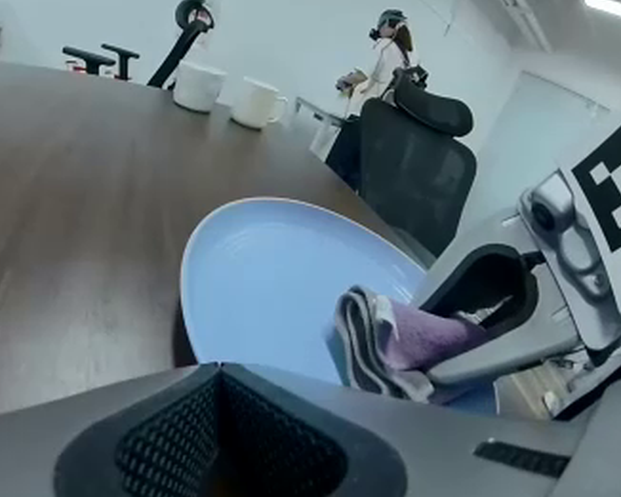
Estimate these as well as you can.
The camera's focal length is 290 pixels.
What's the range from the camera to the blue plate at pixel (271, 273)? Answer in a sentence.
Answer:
The camera is separated from the blue plate at pixel (271, 273) by 0.220 meters.
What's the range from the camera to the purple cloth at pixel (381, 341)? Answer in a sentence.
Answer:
The camera is separated from the purple cloth at pixel (381, 341) by 0.175 meters.
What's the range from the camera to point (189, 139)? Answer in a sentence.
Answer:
The camera is separated from point (189, 139) by 0.383 meters.
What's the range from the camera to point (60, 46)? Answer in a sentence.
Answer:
The camera is separated from point (60, 46) by 1.394 meters.
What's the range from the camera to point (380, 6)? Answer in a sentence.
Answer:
The camera is separated from point (380, 6) by 2.488 meters.
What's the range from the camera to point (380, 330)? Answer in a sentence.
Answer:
The camera is separated from point (380, 330) by 0.174 meters.
